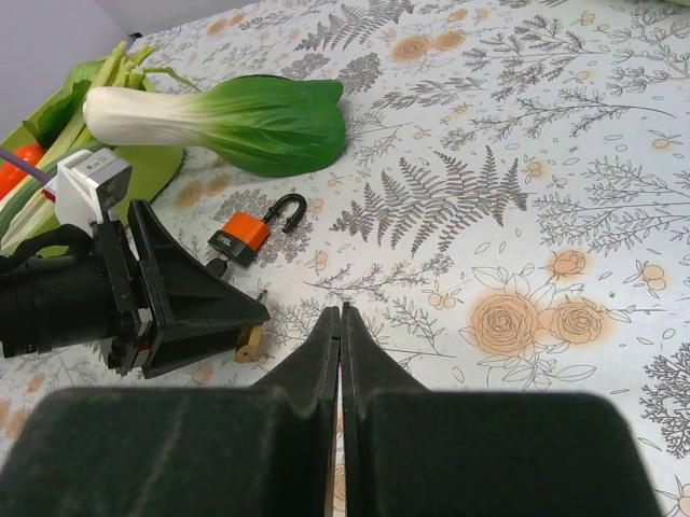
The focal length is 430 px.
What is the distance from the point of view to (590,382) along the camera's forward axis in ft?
0.76

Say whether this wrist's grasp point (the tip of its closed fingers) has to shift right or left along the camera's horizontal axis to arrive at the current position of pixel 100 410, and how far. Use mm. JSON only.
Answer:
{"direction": "left", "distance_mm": 18}

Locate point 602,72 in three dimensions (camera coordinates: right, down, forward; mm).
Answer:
(200, -149, 326)

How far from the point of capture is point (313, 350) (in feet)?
0.34

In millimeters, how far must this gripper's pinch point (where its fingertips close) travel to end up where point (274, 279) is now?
223

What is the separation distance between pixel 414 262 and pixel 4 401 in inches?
17.74

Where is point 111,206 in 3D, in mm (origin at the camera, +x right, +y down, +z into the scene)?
(-171, -42, 308)

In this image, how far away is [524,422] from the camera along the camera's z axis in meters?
0.03

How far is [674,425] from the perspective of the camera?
0.21 metres

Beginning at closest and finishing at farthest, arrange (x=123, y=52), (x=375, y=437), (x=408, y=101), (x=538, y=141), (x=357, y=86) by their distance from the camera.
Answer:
1. (x=375, y=437)
2. (x=538, y=141)
3. (x=408, y=101)
4. (x=357, y=86)
5. (x=123, y=52)

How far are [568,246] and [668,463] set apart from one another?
5.10 inches

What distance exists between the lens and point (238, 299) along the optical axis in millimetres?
300

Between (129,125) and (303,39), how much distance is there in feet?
0.88

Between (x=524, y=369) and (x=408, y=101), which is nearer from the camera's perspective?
(x=524, y=369)

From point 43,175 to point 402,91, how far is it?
318 millimetres

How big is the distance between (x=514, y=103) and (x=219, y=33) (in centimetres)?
50.9

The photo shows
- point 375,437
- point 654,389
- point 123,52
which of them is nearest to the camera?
point 375,437

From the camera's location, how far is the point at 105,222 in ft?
0.89

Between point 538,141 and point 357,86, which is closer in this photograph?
point 538,141

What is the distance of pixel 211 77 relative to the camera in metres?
0.59

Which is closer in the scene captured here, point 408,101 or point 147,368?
point 147,368

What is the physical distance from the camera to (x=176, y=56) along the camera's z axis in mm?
681

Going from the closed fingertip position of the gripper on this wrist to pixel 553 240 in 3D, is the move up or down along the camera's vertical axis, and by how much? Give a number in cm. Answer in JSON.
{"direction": "up", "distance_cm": 3.4}

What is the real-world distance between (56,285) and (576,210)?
329 millimetres

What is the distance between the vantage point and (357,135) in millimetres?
408

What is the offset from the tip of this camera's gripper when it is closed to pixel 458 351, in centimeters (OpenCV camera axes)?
(7.4, 3.7, 12.1)

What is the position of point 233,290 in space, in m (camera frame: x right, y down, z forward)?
(-0.080, 0.019, 0.302)
